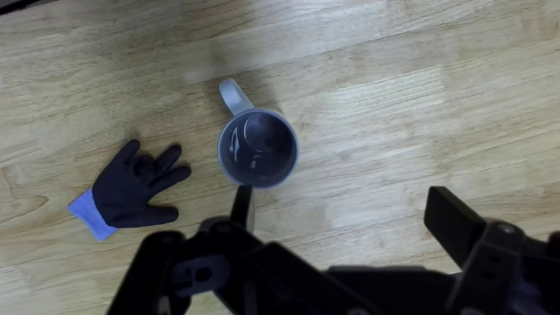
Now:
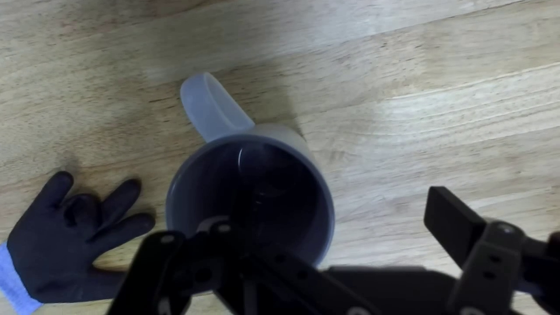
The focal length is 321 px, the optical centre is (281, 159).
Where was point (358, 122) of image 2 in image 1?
[317, 105]
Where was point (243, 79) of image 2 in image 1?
[246, 79]
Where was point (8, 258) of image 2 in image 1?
[91, 200]
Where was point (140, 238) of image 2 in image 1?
[179, 183]
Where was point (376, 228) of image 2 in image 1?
[330, 171]
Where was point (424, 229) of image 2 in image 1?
[359, 171]
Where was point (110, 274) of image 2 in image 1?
[160, 208]
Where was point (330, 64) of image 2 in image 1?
[299, 70]
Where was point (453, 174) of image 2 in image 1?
[375, 135]
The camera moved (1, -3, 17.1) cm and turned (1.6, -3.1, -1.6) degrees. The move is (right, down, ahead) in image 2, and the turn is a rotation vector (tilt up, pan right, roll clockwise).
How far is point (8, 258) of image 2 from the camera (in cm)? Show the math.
In image 1: (91, 200)
Lens distortion: small
With the camera's turn undone = (91, 200) rotated by (-1.6, 3.1, 1.6) degrees = (112, 203)
Disparity in x = 112 − 8 = 104 px
Pixels from centre = 112 − 281 = -169 px
Depth = (focal length × move right − pixels from centre × move ahead) ÷ disparity = (321 × 1 − (-169) × 17.1) ÷ 104 = (321 − (-2889.9)) ÷ 104 = 3210.9 ÷ 104 = 30.9 cm
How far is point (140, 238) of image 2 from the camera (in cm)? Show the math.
In image 1: (179, 183)
Lens distortion: small
With the camera's turn undone = (179, 183) rotated by (-1.6, 3.1, 1.6) degrees = (197, 189)
Disparity in x = 197 − 140 = 57 px
Pixels from centre = 197 − 281 = -84 px
Depth = (focal length × move right − pixels from centre × move ahead) ÷ disparity = (321 × 1 − (-84) × 17.1) ÷ 57 = (321 − (-1436.4)) ÷ 57 = 1757.4 ÷ 57 = 30.8 cm
